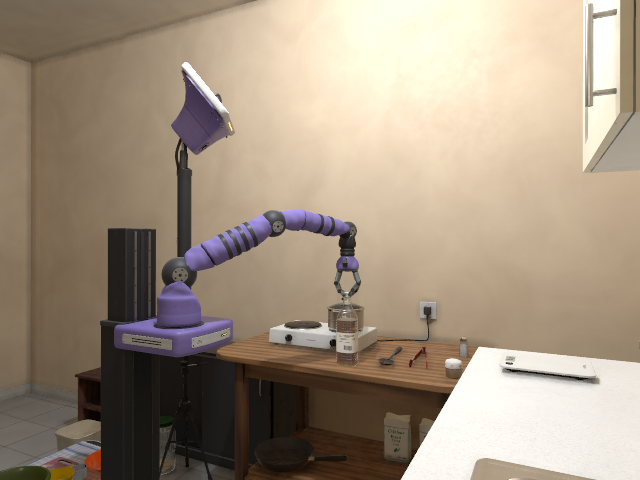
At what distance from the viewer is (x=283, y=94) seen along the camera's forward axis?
104.18 inches

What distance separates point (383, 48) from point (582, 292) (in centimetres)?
153.6

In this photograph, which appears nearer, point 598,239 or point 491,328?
point 598,239

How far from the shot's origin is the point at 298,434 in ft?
7.859

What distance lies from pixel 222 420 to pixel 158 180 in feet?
5.325

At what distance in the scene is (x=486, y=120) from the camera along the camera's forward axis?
2.152 meters

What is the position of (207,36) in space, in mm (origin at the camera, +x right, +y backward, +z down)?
(-722, -2895, -1305)

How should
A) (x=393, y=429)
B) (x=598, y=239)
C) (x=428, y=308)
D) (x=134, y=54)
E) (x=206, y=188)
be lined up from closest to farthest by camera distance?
(x=598, y=239), (x=393, y=429), (x=428, y=308), (x=206, y=188), (x=134, y=54)

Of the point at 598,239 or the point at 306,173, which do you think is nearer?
the point at 598,239

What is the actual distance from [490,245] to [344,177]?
2.749ft

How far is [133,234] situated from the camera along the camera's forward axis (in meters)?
1.571

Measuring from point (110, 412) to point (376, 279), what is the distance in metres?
1.377

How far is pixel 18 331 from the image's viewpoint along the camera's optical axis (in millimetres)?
3616

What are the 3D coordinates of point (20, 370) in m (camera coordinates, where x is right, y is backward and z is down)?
(-2.409, -3.630, 1.050)

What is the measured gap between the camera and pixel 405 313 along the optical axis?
2325mm

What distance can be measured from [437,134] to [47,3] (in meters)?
2.493

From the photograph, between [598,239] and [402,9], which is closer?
[598,239]

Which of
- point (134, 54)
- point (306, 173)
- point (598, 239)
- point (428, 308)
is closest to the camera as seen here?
point (598, 239)

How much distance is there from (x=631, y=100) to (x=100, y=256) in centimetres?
339.3

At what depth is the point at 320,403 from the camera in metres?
2.539

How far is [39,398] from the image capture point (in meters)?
3.554

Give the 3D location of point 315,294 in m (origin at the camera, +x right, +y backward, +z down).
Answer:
(-0.025, -2.553, 0.308)

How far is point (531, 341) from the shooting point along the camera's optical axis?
2.066m
